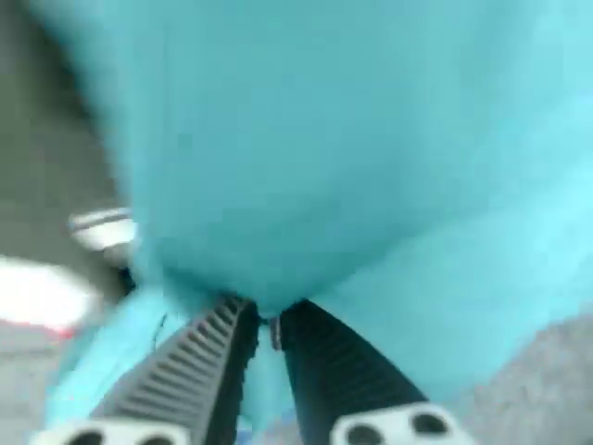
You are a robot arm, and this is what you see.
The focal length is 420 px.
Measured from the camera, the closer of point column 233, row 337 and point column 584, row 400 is point column 233, row 337.
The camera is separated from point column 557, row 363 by 9 in.
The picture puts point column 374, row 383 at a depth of 3 in.
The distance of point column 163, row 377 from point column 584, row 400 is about 10 in.
